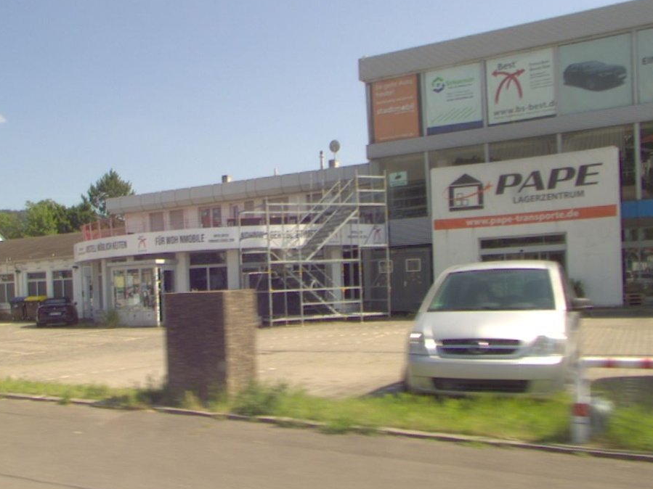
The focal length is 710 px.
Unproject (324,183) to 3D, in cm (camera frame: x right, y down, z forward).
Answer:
(-21, -282, 3496)

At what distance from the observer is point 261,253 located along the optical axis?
92.2ft

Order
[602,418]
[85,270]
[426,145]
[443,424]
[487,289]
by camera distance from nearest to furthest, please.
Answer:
[602,418]
[443,424]
[487,289]
[426,145]
[85,270]

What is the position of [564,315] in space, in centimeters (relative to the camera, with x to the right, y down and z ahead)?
(236, 72, 774)

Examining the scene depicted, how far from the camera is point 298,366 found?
44.2 feet

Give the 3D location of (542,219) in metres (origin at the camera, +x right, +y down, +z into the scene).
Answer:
(7.97, -0.83, 28.93)

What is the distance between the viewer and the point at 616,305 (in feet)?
90.7

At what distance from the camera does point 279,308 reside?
28521mm

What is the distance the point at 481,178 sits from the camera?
29764 mm

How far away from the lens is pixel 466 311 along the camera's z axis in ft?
31.6

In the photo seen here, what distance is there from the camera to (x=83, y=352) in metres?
17.8

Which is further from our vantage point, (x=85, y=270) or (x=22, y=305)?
(x=22, y=305)

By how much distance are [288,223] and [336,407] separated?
22694 millimetres

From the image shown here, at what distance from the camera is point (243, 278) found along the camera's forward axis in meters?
27.8

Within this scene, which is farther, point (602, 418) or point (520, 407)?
point (520, 407)

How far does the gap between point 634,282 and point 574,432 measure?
26.2 metres

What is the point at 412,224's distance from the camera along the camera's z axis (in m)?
31.9

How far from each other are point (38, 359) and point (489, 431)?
12784mm

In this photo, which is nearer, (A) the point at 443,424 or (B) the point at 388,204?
(A) the point at 443,424

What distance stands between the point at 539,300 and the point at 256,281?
19179mm

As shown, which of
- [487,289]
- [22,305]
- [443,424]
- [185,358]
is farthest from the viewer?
[22,305]

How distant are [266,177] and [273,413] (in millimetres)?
29698

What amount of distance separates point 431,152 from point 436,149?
0.31 meters
